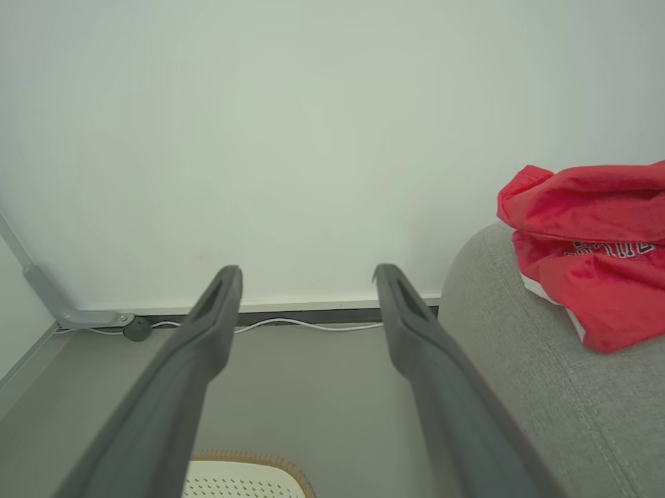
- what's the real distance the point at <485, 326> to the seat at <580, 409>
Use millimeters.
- 109 mm
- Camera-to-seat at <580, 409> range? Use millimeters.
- 221 mm
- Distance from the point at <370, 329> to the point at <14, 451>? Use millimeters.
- 657 mm
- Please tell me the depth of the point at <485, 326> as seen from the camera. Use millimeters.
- 325 mm
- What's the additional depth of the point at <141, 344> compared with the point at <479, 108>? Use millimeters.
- 214 mm
